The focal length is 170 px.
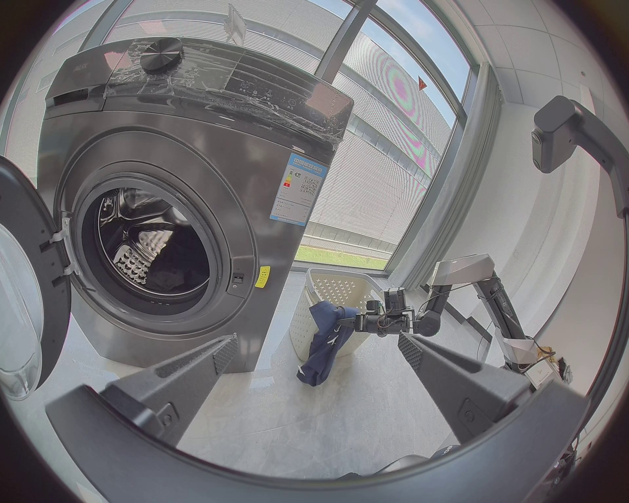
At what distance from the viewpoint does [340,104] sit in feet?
0.689

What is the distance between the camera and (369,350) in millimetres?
831

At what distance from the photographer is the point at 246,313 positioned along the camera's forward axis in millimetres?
362

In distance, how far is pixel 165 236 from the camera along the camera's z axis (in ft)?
1.507

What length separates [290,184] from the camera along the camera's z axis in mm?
253

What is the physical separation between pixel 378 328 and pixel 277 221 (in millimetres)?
377

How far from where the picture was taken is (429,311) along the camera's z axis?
0.354m

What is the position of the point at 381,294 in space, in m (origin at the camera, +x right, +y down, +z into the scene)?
(0.319, 0.209, 0.769)

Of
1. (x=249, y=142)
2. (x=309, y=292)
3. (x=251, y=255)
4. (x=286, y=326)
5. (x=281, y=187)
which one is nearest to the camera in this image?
(x=249, y=142)

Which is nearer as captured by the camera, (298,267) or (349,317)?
(349,317)

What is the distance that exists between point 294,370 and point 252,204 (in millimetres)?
668

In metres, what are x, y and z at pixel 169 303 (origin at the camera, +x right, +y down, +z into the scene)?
(-0.358, 0.130, 0.332)

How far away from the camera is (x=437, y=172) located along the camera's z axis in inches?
55.19

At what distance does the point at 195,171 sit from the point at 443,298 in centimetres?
55.4

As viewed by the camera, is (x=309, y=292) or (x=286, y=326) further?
(x=286, y=326)

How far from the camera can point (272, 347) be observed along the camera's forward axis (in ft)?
2.195

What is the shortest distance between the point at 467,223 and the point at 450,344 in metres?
1.366

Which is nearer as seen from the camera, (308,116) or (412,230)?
(308,116)

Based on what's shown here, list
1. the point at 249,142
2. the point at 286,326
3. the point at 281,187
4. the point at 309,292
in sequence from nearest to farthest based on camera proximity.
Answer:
the point at 249,142, the point at 281,187, the point at 309,292, the point at 286,326

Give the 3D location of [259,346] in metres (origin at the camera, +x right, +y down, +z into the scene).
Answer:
(-0.163, 0.284, 0.452)

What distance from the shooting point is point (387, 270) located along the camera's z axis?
1.883m

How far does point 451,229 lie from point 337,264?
1.345 meters

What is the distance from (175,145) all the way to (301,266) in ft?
3.850
